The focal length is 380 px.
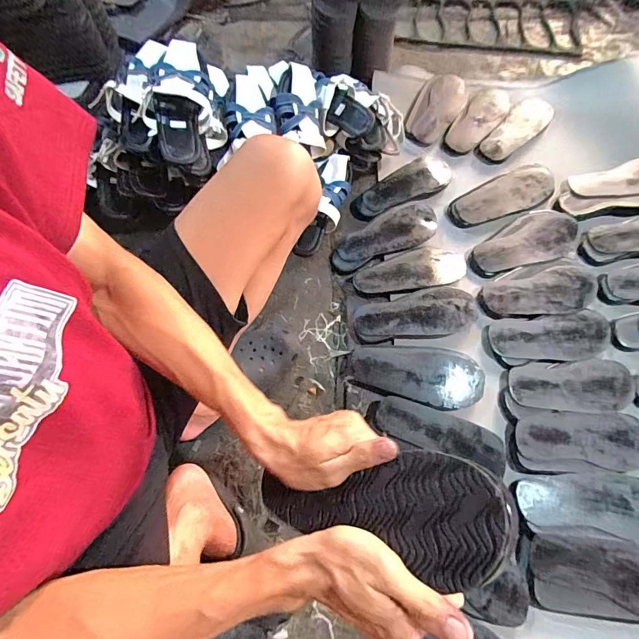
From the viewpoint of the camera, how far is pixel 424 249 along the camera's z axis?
0.793m

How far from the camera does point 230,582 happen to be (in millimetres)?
312

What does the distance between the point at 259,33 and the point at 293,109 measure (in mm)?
573

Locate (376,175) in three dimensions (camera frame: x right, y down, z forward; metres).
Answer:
(0.135, -0.338, 0.883)

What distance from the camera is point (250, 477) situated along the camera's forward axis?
66.1cm

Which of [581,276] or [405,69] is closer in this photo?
[581,276]

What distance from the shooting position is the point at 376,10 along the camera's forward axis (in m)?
0.872

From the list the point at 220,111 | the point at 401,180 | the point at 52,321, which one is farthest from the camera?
the point at 401,180

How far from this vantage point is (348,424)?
0.371 meters

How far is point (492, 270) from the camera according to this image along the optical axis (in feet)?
2.557

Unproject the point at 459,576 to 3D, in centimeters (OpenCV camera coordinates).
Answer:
(10.1, 18.4, 27.5)

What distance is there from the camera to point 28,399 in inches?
10.14

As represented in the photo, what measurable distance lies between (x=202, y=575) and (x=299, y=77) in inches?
32.96

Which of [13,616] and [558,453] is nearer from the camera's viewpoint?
[13,616]

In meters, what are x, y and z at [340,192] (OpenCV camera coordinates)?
(0.045, -0.270, 0.802)

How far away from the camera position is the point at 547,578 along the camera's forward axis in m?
0.602

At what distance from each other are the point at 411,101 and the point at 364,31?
20.4 cm

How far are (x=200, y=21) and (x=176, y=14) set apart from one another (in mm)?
93

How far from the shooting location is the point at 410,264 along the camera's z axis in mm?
770

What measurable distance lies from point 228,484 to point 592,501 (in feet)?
2.004

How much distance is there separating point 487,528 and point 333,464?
133mm

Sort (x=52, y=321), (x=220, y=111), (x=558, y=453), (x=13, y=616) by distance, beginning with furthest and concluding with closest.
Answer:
1. (x=220, y=111)
2. (x=558, y=453)
3. (x=13, y=616)
4. (x=52, y=321)

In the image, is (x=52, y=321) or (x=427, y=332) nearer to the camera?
(x=52, y=321)
